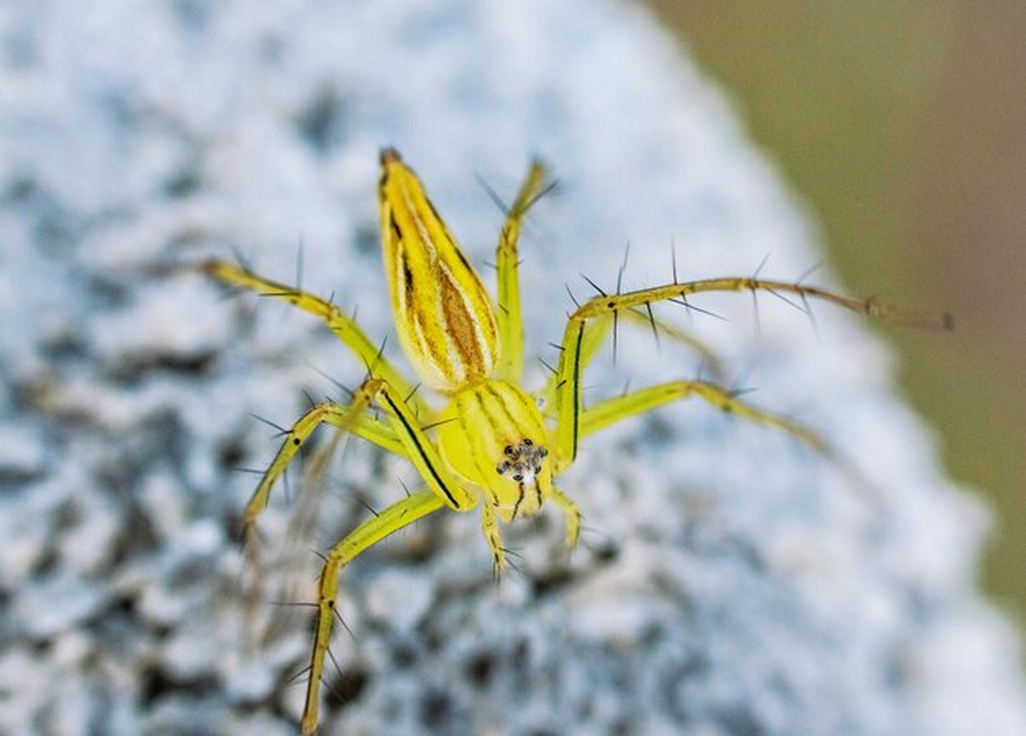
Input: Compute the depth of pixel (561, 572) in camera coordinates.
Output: 5.1 centimetres.
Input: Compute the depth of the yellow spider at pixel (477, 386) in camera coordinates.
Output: 5.1 centimetres.
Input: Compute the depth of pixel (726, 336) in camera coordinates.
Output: 6.1 centimetres.
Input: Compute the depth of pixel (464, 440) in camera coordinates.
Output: 5.0 centimetres.
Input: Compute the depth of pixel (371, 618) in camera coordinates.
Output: 4.9 centimetres.
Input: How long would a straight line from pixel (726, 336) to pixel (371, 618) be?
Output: 1.7 centimetres.
